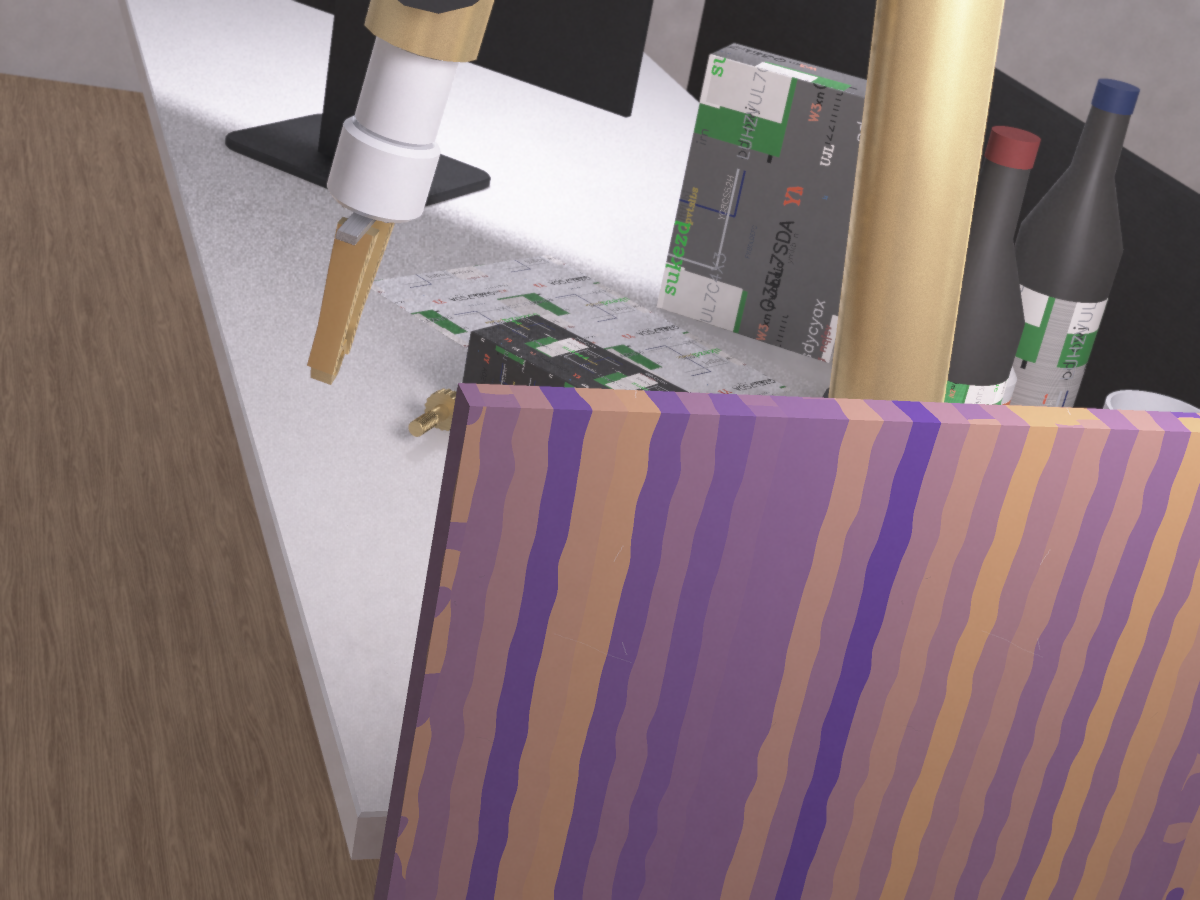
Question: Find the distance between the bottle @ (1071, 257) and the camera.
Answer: The distance between the lens and the bottle @ (1071, 257) is 4.3 ft.

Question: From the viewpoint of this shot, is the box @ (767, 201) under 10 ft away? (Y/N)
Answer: Y

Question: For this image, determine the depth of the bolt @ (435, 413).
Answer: The bolt @ (435, 413) appears at a camera distance of 4.2 ft.

